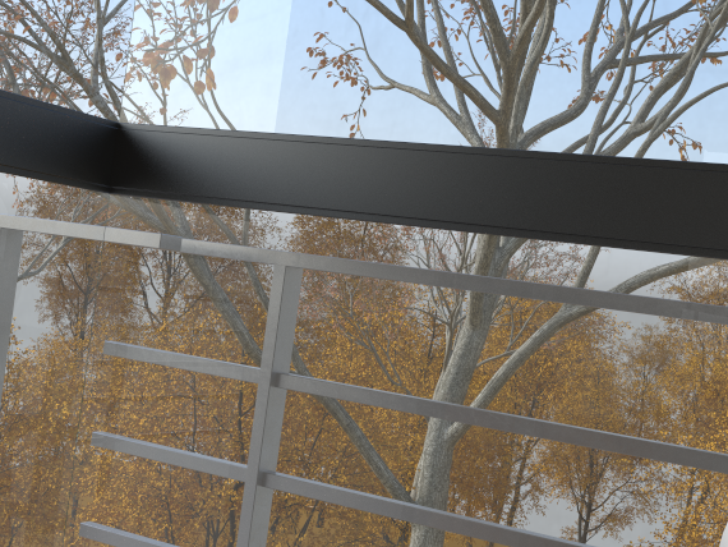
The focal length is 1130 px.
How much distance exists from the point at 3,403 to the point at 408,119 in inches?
1888

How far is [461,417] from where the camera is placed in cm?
583

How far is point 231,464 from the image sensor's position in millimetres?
6109

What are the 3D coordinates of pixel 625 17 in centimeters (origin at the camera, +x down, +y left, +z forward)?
(-349, -356, 1532)

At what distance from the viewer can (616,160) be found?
1.16 m

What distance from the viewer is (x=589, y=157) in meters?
1.17

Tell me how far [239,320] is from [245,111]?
9762mm

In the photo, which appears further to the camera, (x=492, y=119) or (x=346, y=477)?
(x=346, y=477)

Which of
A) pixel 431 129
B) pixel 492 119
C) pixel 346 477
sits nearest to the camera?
pixel 431 129

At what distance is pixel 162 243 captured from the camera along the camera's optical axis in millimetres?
6509

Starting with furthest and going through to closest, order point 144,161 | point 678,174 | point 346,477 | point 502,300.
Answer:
point 502,300 > point 346,477 > point 144,161 > point 678,174

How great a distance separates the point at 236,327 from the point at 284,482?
771cm

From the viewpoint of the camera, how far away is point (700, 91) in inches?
130

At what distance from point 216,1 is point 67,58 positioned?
2910 millimetres

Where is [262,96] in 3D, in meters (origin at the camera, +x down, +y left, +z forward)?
(-0.62, 0.35, 4.05)

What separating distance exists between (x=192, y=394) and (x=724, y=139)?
3640 centimetres

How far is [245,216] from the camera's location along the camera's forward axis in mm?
14081

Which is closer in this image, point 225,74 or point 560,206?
point 560,206

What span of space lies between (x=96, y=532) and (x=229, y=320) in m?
7.66

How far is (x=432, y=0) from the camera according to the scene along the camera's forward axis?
15.7m

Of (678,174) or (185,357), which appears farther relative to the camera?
(185,357)

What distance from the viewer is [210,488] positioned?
37.4 meters

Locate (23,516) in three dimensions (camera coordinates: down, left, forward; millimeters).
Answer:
(10639, 14811, 50362)
